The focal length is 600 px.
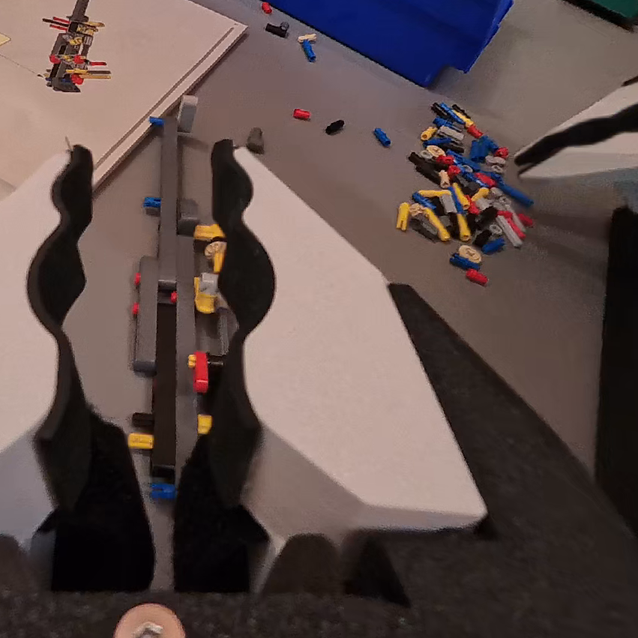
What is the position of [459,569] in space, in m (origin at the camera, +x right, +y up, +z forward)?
(0.012, -0.023, 0.069)

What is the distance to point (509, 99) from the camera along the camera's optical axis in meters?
0.53

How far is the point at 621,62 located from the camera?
709 mm

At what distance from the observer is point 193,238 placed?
0.895 ft

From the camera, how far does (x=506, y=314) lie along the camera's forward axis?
352mm

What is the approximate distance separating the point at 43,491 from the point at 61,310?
0.04 metres

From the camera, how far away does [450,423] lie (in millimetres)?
83

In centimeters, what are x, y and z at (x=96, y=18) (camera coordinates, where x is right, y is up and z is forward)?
(-14.7, 20.2, 35.8)

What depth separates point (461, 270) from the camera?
36.1 centimetres

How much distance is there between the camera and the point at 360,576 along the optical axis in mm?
73

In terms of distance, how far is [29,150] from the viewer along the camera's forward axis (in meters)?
0.26

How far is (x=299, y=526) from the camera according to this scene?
75 mm

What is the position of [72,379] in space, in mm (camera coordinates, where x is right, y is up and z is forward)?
(-33, -8, 76)

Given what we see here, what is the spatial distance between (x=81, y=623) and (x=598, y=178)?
1.186 ft
